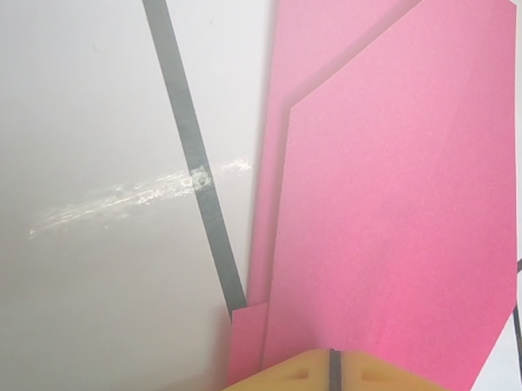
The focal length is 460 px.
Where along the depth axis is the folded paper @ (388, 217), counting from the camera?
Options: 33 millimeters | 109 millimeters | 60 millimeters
109 millimeters
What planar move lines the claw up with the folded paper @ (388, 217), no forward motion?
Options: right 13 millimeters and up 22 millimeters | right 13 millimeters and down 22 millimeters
right 13 millimeters and up 22 millimeters
